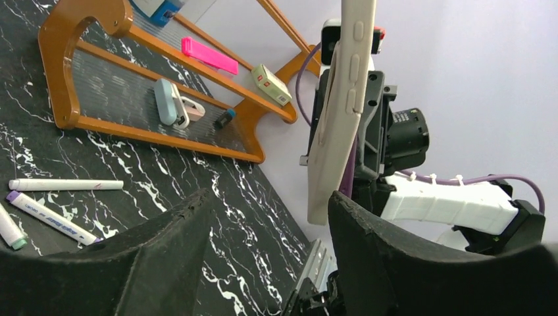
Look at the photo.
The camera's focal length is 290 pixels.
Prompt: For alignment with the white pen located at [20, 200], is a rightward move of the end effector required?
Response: no

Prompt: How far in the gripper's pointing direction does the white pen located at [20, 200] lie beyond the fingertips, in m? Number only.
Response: 0.068

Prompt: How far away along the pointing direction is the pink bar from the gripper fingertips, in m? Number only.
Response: 0.330

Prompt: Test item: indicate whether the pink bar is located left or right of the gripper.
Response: left

